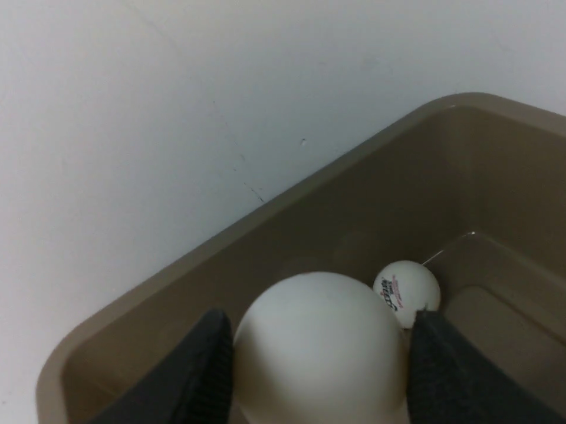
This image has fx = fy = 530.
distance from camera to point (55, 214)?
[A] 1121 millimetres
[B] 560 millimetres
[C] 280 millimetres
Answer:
[C] 280 millimetres
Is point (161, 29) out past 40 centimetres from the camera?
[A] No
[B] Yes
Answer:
[A] No
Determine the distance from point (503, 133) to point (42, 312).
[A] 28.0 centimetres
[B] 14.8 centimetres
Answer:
[A] 28.0 centimetres
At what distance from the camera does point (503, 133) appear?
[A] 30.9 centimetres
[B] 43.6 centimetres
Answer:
[A] 30.9 centimetres
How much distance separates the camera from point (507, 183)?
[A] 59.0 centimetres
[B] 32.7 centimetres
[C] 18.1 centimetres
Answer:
[B] 32.7 centimetres
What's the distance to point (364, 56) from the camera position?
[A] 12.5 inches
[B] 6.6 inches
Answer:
[A] 12.5 inches
